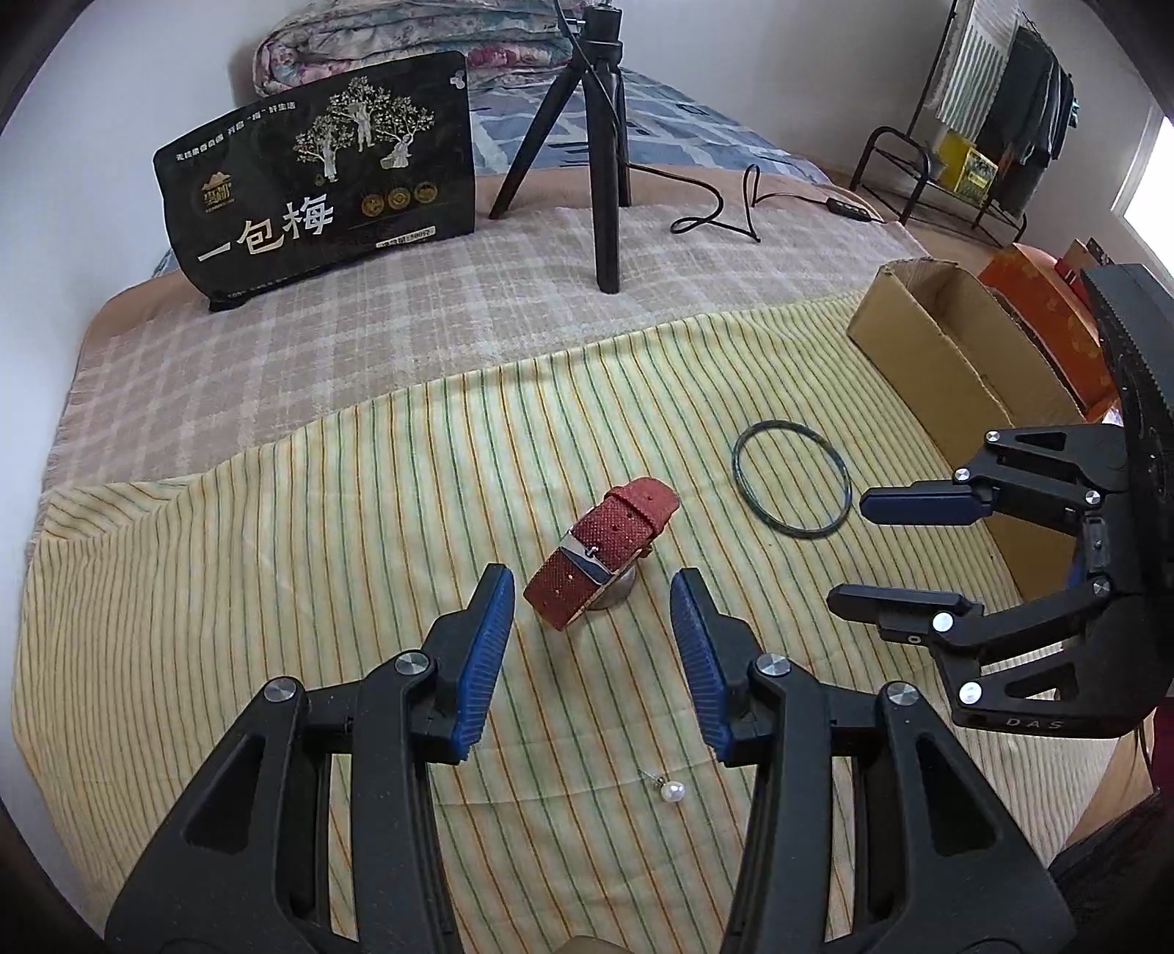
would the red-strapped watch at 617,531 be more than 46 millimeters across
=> No.
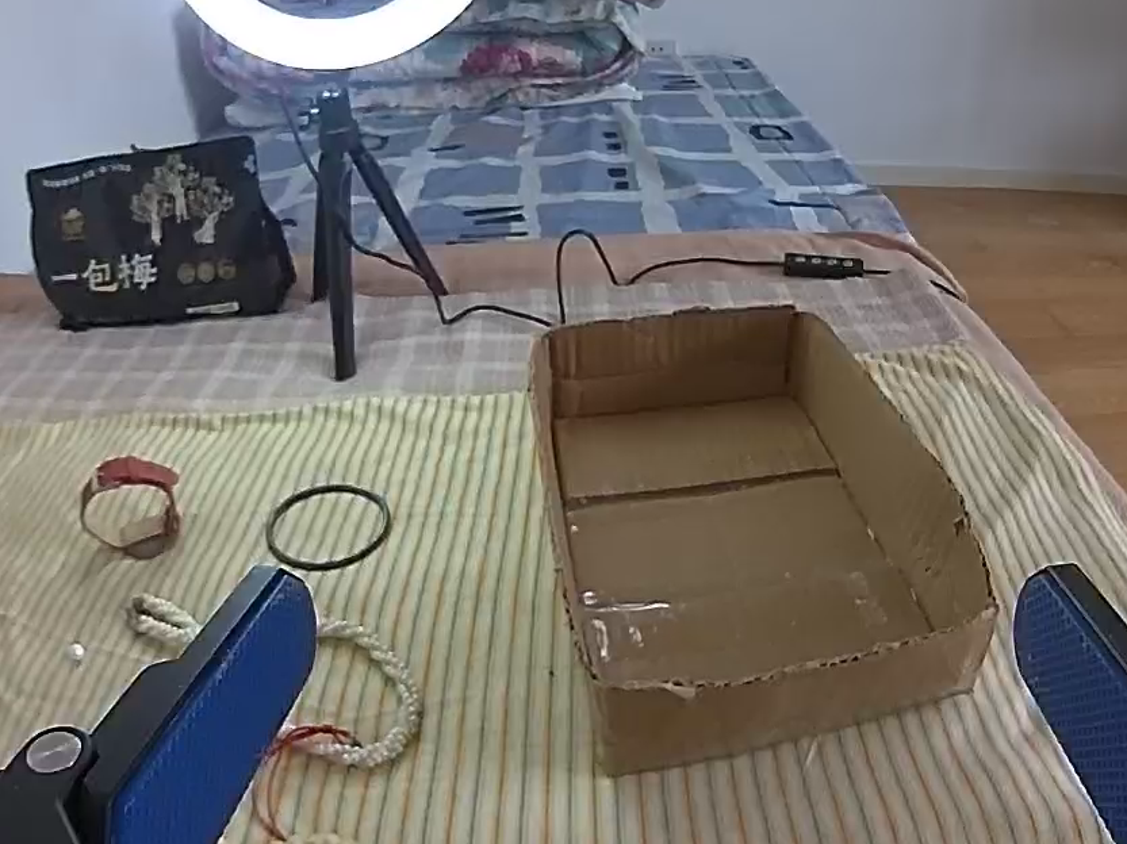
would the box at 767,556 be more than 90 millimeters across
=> Yes.
